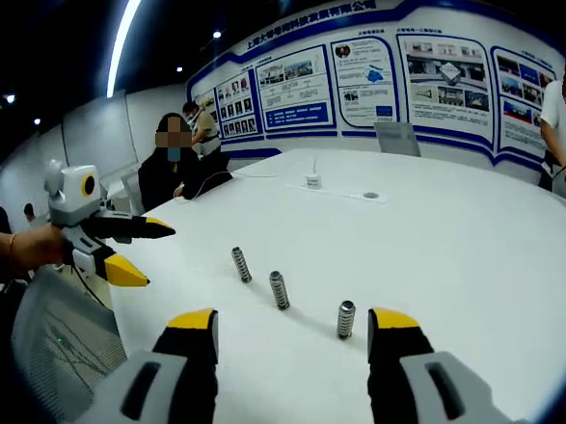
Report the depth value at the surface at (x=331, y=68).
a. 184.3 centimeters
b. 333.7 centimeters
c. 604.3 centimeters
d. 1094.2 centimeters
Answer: a
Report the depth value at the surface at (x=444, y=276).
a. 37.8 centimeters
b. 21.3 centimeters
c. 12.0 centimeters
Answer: b
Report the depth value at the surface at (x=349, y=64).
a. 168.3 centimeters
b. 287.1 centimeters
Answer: a
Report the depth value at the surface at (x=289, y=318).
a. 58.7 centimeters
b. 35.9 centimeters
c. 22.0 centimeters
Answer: c
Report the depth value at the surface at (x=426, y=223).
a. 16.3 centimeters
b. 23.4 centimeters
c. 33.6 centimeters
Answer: c
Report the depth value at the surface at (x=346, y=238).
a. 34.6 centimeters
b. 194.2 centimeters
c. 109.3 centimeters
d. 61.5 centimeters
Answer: a
